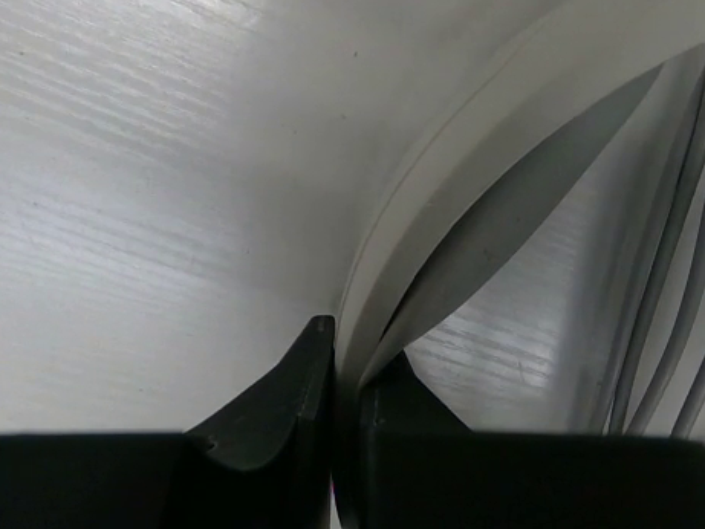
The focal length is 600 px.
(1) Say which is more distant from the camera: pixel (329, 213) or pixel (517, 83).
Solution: pixel (329, 213)
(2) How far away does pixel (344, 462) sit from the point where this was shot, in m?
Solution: around 0.113 m
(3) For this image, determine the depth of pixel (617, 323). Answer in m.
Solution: around 0.167 m
